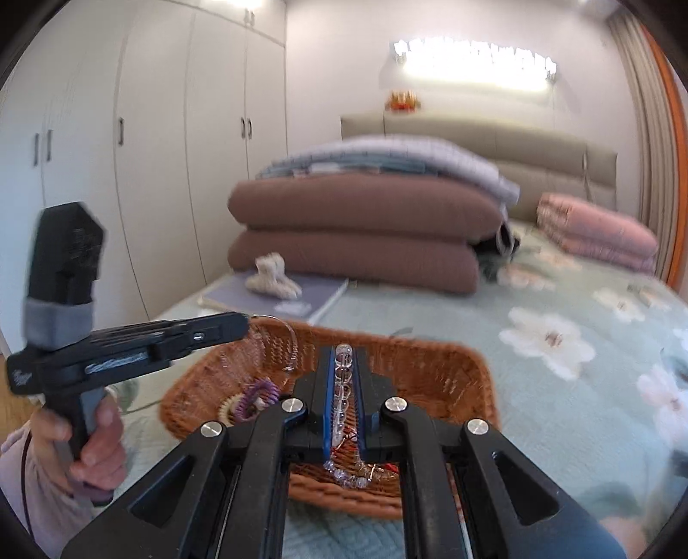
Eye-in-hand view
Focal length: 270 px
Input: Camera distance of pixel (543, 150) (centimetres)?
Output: Around 105.5 centimetres.
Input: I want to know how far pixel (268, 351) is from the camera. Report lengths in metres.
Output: That's 0.320 metres.
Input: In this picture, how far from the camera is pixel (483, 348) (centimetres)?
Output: Looks like 34.8 centimetres.
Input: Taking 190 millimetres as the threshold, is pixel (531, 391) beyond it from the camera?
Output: yes
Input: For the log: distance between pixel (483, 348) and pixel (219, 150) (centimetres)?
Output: approx 153.8 centimetres
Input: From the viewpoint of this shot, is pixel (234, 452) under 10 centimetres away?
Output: yes
